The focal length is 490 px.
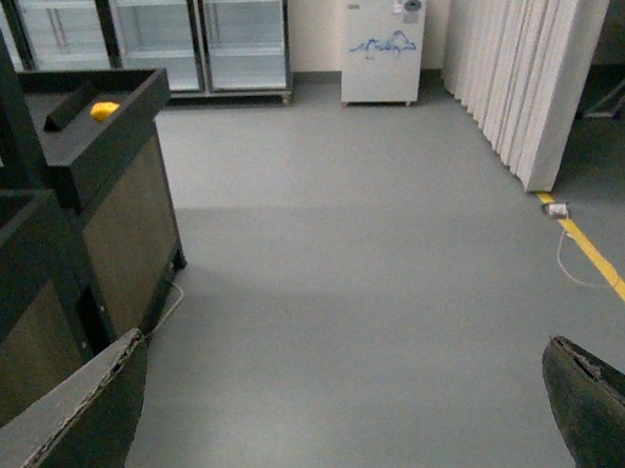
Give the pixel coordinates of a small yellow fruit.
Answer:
(104, 110)

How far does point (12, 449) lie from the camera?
65mm

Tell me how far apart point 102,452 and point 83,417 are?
11 mm

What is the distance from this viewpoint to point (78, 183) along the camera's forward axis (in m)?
0.871

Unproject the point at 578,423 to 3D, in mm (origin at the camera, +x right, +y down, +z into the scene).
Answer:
(49, 35, 88)

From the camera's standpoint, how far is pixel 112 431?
8.3cm

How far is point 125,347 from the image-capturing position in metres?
0.089

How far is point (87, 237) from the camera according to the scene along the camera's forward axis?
3.011 ft

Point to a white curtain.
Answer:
(535, 55)

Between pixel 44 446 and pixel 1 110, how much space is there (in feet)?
2.818

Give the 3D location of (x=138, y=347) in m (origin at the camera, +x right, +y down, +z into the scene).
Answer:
(-0.034, 0.022, 0.093)

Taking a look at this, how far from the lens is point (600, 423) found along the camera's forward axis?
83 mm

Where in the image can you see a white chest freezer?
[384,36]

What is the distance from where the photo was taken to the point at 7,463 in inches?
2.46

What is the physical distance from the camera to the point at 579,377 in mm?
88

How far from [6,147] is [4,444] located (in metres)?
0.873
